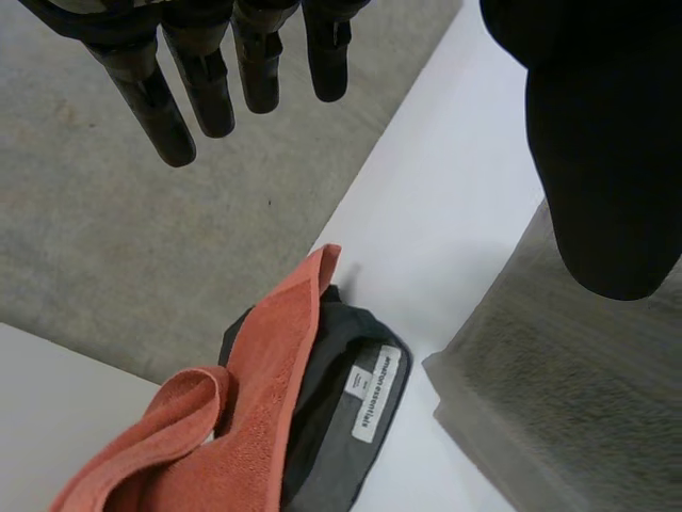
Operator: is point (189, 431) behind point (562, 435) depth-wise
Yes or no?
Robot: yes
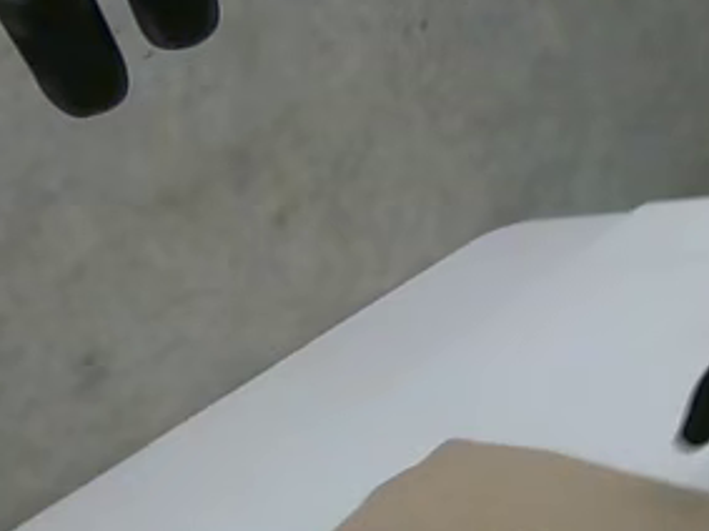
Operator: is point (191, 113) behind point (697, 321) depth-wise
Yes or no?
Robot: yes
